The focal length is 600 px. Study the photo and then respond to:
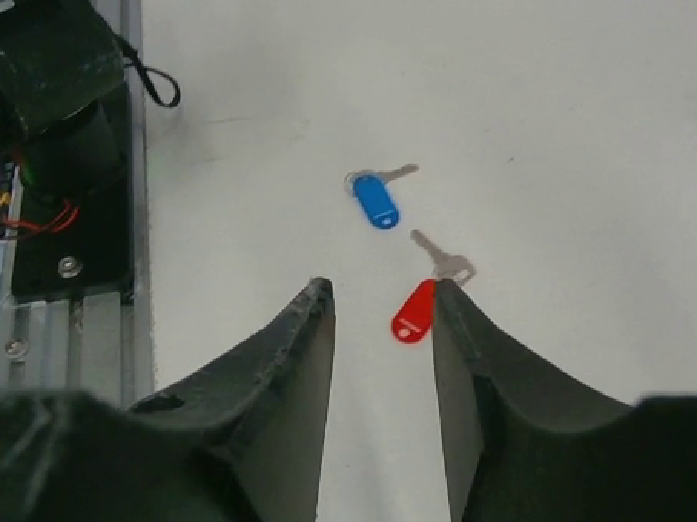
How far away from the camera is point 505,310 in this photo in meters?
0.382

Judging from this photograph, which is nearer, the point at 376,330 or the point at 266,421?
the point at 266,421

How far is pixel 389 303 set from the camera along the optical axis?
383 mm

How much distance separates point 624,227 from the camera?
42.2 centimetres

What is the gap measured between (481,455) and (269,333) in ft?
0.147

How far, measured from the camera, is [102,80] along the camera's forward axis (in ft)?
1.130

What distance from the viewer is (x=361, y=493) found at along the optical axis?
318 mm

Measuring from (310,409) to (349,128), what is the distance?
390 mm

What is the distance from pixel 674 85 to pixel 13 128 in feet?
1.721

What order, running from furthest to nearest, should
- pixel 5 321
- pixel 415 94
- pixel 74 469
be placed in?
pixel 415 94
pixel 5 321
pixel 74 469

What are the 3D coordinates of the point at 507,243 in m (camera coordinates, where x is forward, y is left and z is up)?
(0.412, -0.112, 0.012)

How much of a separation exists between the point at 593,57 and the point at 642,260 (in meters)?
0.233

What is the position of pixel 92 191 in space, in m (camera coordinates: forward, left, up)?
(0.415, 0.173, 0.048)

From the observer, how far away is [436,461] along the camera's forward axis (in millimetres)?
328

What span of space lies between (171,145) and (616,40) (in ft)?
1.401

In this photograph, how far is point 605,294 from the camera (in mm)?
390

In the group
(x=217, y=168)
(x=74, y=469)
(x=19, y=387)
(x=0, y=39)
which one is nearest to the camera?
(x=74, y=469)

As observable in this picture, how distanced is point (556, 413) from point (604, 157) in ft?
1.454

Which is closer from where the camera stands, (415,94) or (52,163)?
(52,163)

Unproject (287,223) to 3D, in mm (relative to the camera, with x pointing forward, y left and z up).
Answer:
(418, 41, 26)

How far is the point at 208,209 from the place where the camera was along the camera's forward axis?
1.391 ft

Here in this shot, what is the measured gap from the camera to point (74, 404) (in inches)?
1.41
